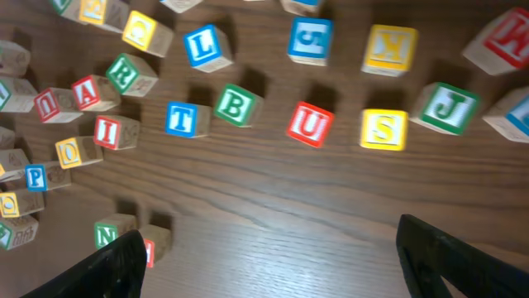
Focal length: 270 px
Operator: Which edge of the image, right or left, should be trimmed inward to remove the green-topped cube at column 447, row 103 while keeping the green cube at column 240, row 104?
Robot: right
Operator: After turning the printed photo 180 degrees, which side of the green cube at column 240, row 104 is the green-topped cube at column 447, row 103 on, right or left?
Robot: left
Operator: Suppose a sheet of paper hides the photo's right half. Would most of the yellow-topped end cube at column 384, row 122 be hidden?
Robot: yes
